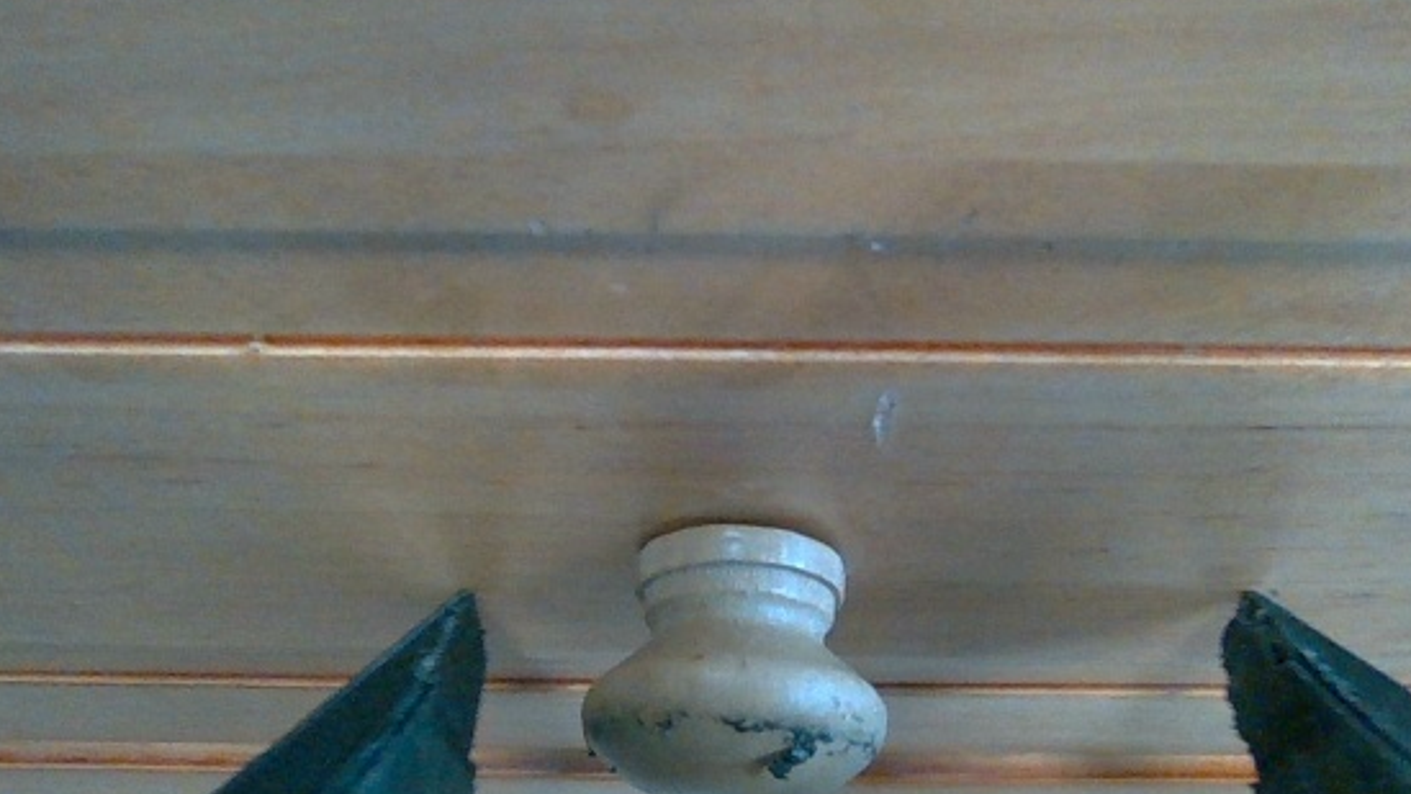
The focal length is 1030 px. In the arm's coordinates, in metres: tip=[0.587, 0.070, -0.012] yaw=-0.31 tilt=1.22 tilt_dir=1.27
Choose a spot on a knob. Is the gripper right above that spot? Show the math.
Knob: at (733, 700)
Where the gripper would land: (835, 614)
Gap right in the image ≈ -0.009 m
Gap up in the image ≈ -0.018 m
Image right, in the arm's axes = (cos(yaw), sin(yaw)) = (cos(-0.31), sin(-0.31)) = (0.952, -0.305)
Image up, in the arm's axes = (-sin(yaw), cos(yaw)) = (0.305, 0.952)
Move = gap right × image right + gap up × image up = -0.009 × (0.952, -0.305) + (-0.018) × (0.305, 0.952) = (-0.014, -0.014) m
Target = tip + move = (0.587, 0.070) + (-0.014, -0.014) = (0.573, 0.056) m
Length of the move = √((-0.014)² + (-0.014)²) = 0.01980 m
Lined up (within 0.02 m)? 0.01980 < 0.02, so yes
